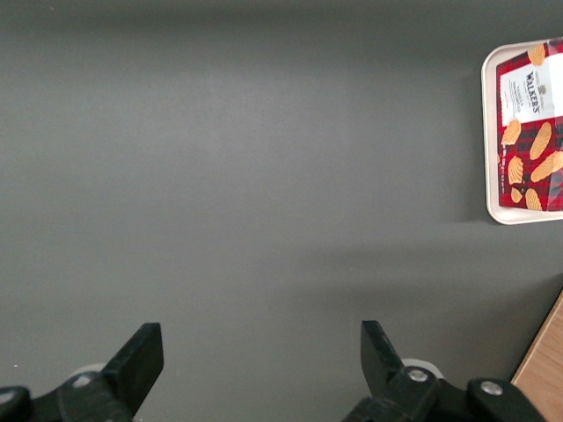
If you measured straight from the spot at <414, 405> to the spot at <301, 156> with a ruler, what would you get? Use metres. 0.467 metres
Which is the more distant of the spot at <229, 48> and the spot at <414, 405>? The spot at <229, 48>
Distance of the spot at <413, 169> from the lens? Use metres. 0.530 metres
